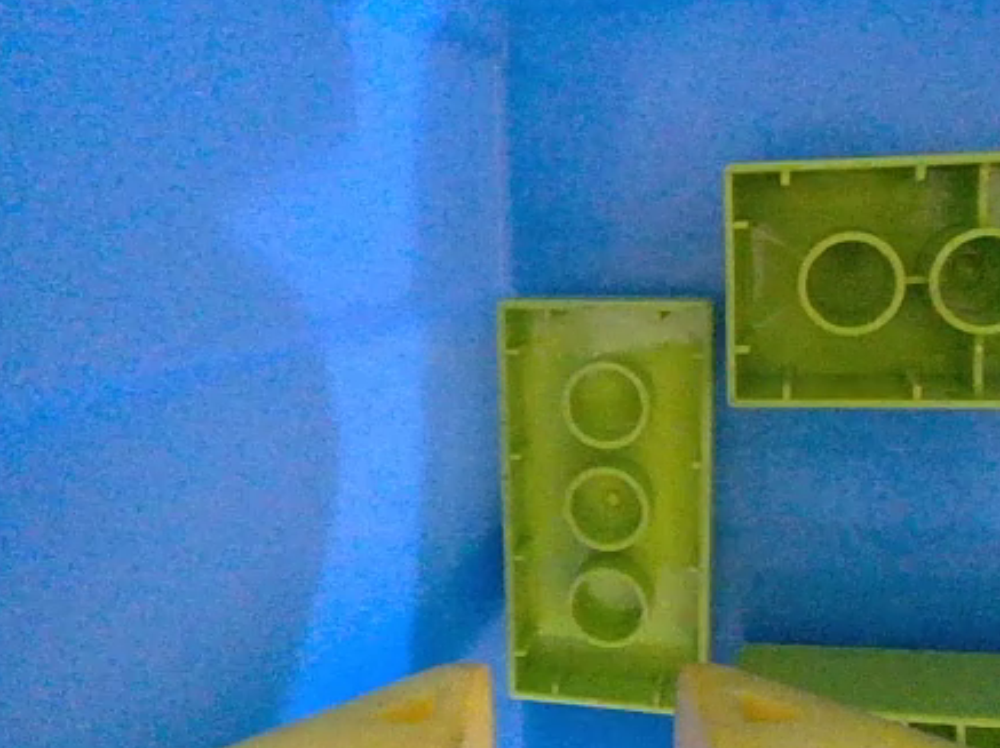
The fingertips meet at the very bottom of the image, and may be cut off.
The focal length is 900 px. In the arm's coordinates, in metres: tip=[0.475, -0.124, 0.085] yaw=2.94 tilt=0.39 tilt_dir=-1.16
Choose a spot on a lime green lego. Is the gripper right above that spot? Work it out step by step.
Lime green lego: pixel (607, 502)
Going straight down, the gripper lands at: (656, 548)
Gap right in the picture ≈ -0.008 m
Gap up in the picture ≈ 0.008 m
Picture right, in the arm's axes = (cos(yaw), sin(yaw)) = (cos(2.94), sin(2.94)) = (-0.980, 0.200)
Picture up, in the arm's axes = (-sin(yaw), cos(yaw)) = (-0.200, -0.980)
Move = gap right * picture right + gap up * picture up = -0.008 * (-0.980, 0.200) + 0.008 * (-0.200, -0.980) = (0.006, -0.009) m
New position = tip + move = (0.475, -0.124) + (0.006, -0.009) = (0.481, -0.133) m
Length of the move = sqrt(0.006^2 + (-0.009)^2) = 0.011 m
Lined up (within 0.02 m)? 0.011 < 0.02, so yes
